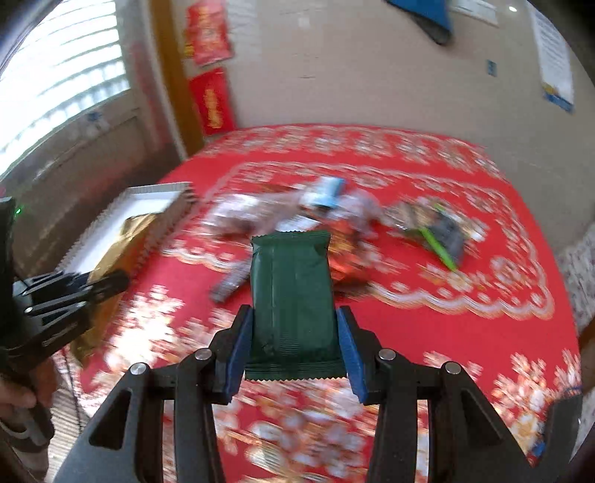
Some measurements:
Against the dark green flat wrapper, in depth from the camera, the black-and-green packet is farther.
Carrying the black-and-green packet to the dark green flat wrapper means a horizontal move to the left in the frame.
